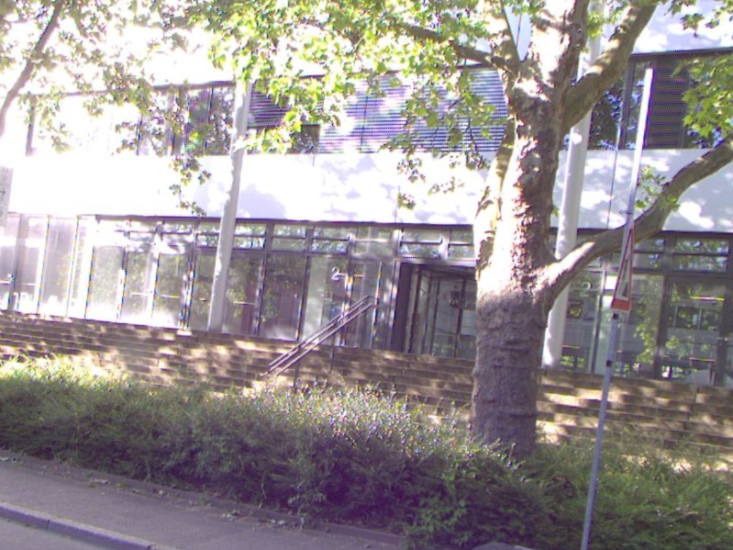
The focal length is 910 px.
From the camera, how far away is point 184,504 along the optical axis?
9.19 m

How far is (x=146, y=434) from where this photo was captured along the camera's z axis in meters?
10.1

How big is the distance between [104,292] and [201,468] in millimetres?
19850

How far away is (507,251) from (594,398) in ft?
24.9

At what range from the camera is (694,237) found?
20.5 m

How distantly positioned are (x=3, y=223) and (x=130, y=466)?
3.53m

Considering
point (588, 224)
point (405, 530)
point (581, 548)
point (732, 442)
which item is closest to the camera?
point (581, 548)

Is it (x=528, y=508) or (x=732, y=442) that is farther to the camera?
(x=732, y=442)

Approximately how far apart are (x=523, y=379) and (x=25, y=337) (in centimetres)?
1506

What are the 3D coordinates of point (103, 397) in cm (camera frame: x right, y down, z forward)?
(-330, 146, 1097)

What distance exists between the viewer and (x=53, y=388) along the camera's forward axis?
11.6 metres

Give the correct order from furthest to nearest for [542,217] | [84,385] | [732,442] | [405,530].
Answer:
[732,442]
[84,385]
[542,217]
[405,530]

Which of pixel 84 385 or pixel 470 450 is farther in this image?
pixel 84 385

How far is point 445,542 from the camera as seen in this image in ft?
27.0

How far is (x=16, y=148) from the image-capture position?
2905cm

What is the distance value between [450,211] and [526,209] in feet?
44.3

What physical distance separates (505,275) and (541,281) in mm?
347

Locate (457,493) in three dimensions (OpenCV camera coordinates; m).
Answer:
(0.81, 1.91, 8.25)

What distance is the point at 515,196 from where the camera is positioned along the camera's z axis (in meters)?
9.09

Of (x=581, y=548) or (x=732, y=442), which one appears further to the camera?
(x=732, y=442)

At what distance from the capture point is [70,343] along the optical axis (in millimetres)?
19985

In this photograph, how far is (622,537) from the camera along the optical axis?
25.5ft

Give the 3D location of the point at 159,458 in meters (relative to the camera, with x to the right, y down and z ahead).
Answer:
(-2.29, 1.95, 9.71)
